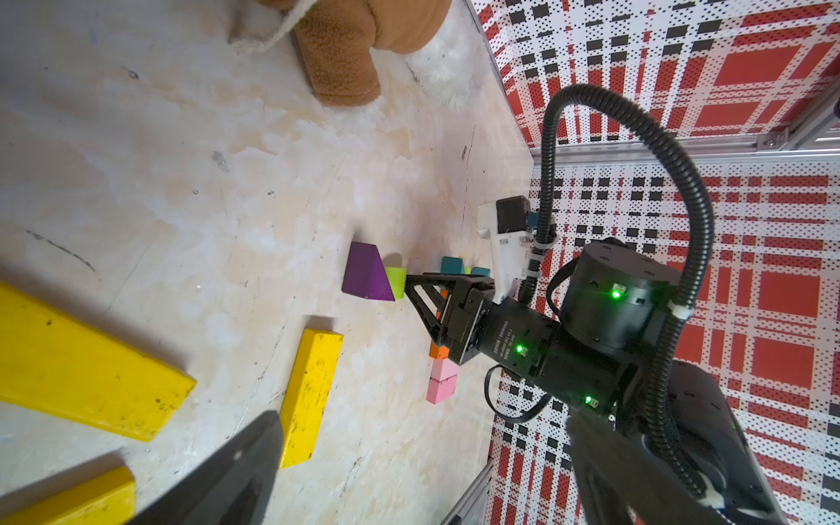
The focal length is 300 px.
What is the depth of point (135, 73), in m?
0.132
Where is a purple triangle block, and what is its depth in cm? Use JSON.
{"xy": [365, 283], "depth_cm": 24.1}
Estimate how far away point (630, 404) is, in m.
0.213
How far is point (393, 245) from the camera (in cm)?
30.2
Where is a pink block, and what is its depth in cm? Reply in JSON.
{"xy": [441, 389], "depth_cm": 40.5}
